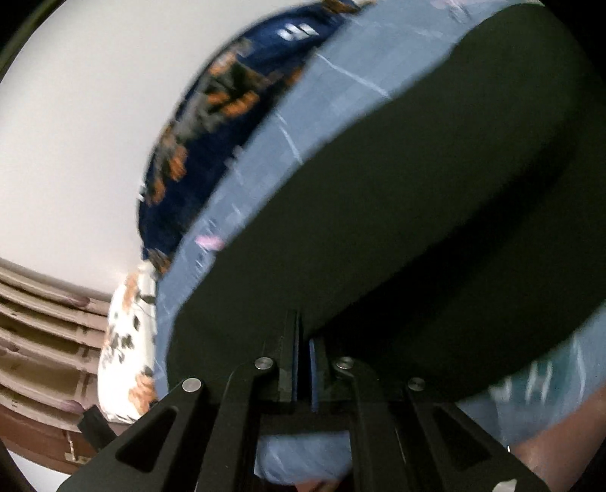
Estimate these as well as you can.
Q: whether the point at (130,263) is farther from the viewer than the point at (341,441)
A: Yes.
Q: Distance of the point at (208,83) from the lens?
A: 327mm.
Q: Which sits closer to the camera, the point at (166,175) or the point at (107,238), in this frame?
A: The point at (166,175).
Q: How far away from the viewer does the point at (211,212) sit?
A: 433mm.
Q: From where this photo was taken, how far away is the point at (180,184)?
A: 429mm.
